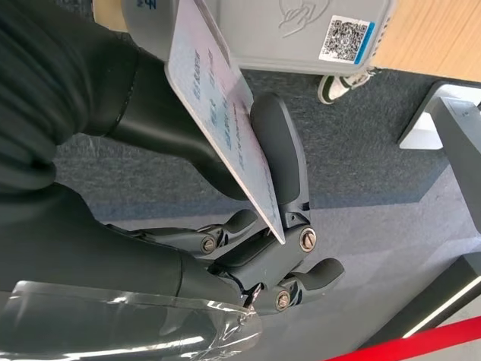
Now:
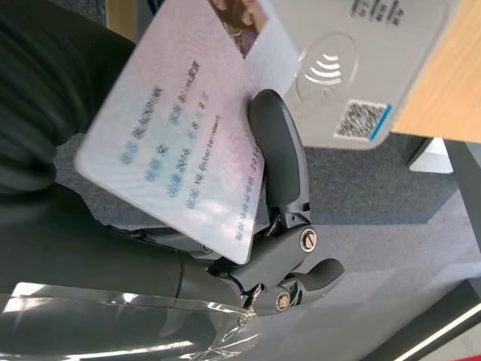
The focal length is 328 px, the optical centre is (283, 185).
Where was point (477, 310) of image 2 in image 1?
[474, 285]
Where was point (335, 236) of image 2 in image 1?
[330, 220]
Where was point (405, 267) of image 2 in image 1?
[401, 247]
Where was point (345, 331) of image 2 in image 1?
[346, 316]
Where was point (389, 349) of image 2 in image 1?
[391, 330]
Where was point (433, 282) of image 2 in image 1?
[430, 260]
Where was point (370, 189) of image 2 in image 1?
[362, 170]
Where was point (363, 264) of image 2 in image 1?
[360, 247]
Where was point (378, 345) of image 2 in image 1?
[379, 327]
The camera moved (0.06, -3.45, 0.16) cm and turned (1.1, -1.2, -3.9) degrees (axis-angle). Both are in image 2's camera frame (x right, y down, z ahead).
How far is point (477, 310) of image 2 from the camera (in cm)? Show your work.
Same point in image 1: (474, 285)
Lens distortion: small
With the camera's turn undone = (474, 285) rotated by (-1.1, 1.2, 3.9) degrees = (477, 306)
Parallax in y = 306 - 310 = -4 px, too small to triangulate
Depth by eye: about 297.1 cm
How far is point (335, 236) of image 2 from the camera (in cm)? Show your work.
Same point in image 1: (330, 220)
Lens distortion: small
With the camera's turn undone = (330, 220) rotated by (-1.1, 1.2, 3.9) degrees = (334, 230)
Parallax in y = 230 - 236 = -6 px, too small to triangulate
Depth by eye: about 185.4 cm
